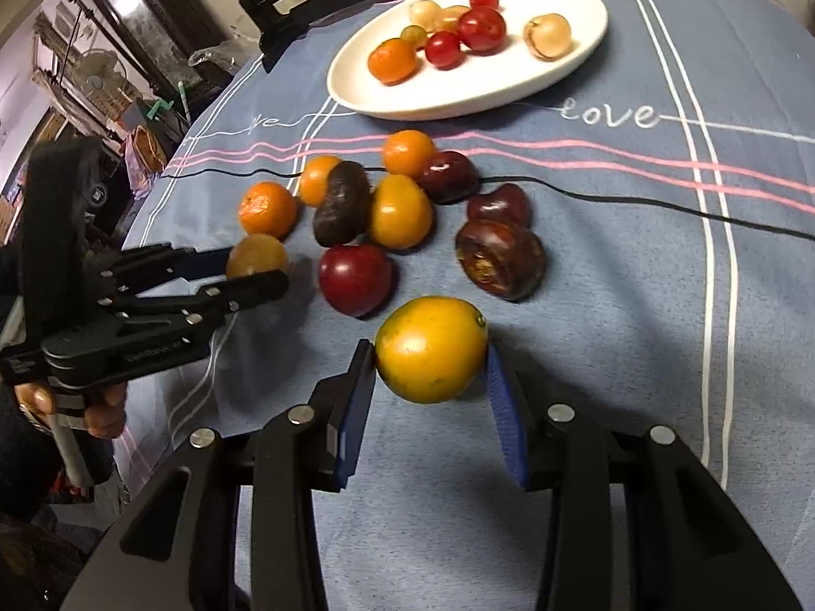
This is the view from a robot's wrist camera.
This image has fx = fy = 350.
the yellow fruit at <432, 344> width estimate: 3.7 cm
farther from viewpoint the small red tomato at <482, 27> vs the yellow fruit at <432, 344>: the small red tomato
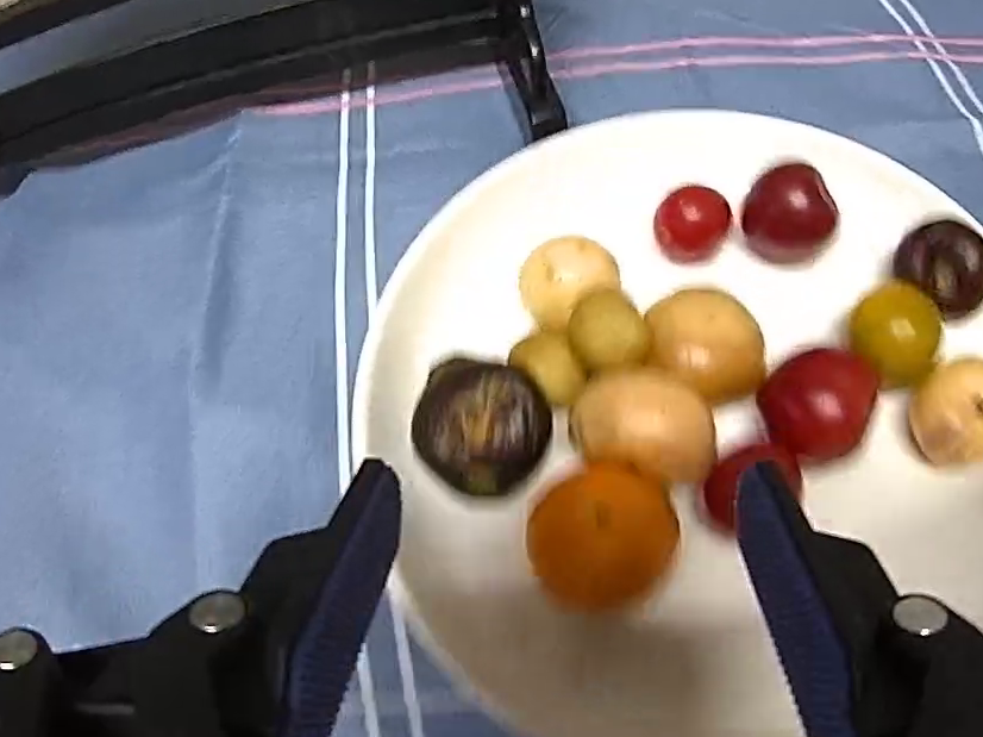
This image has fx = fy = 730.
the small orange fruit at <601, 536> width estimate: 4.4 cm
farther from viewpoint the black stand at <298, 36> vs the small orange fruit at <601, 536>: the black stand
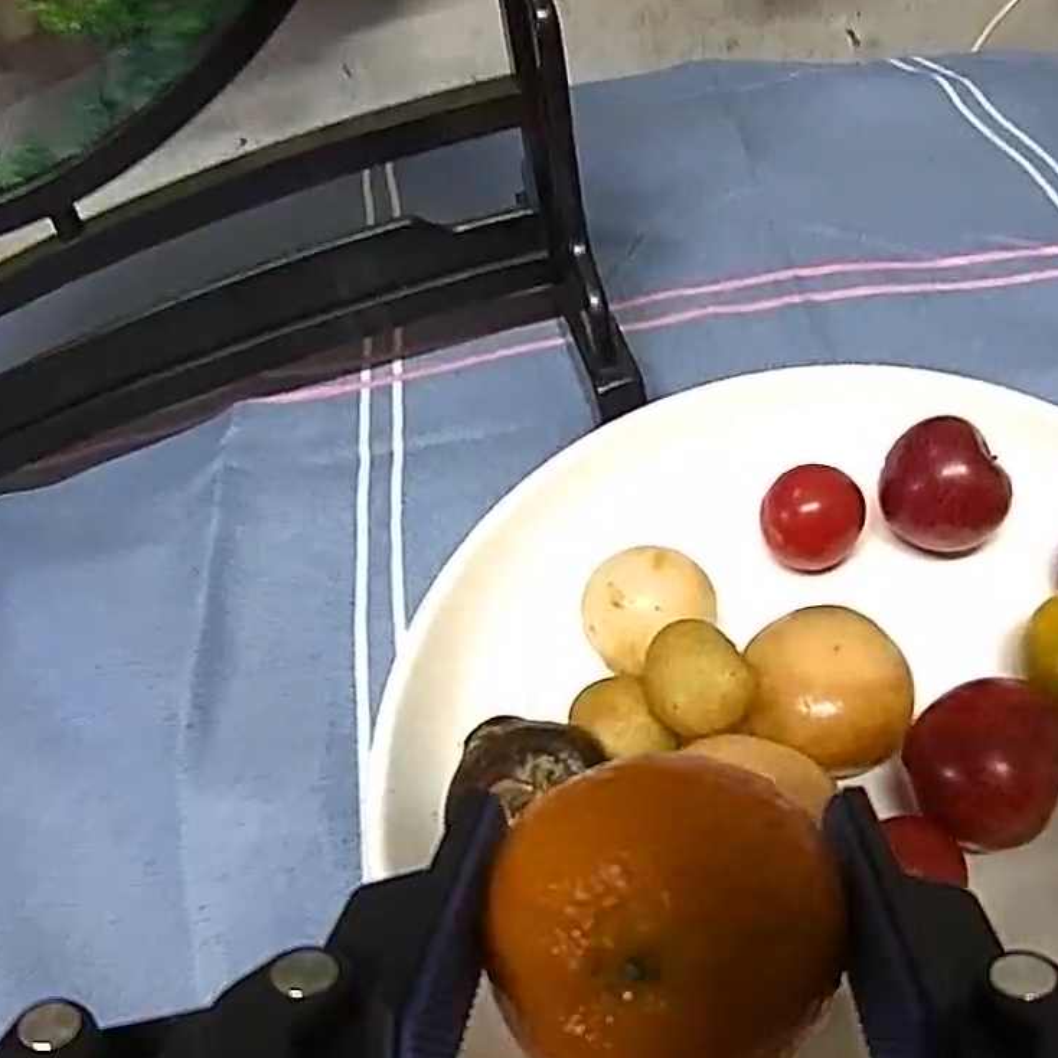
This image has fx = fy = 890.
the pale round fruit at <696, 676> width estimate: 2.8 cm
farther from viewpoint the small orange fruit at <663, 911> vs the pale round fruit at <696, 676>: the pale round fruit
